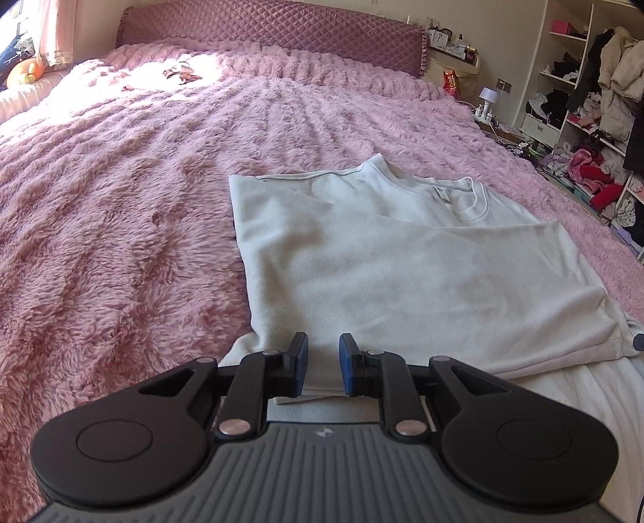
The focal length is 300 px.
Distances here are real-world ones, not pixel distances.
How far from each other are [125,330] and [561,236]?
1.789 feet

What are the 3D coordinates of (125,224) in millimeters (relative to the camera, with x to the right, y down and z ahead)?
(-169, -37, 215)

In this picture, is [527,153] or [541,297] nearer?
[541,297]

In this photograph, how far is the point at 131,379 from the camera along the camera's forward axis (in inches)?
4.95

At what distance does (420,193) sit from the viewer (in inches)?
13.22

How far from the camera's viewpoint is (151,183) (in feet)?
0.879

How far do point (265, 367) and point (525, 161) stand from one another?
119.7 cm

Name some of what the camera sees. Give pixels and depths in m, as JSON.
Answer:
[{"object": "headboard", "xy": [273, 32], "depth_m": 1.357}, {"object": "fluffy pink blanket", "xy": [161, 225], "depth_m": 0.218}, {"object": "pale partly folded shirt", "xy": [402, 265], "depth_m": 0.227}]

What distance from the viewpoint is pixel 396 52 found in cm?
148.9

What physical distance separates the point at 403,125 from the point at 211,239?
1.959 feet

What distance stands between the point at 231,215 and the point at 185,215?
41 mm

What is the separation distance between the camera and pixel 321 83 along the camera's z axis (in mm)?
1233

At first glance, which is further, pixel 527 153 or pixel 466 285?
pixel 527 153

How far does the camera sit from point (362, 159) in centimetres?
42.8

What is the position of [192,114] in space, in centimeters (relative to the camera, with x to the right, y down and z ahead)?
(-27.0, -31.7, 51.8)

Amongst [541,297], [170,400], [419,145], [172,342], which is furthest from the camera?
[419,145]

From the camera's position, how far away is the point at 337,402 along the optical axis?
5.64 inches

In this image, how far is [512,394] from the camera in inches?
2.50
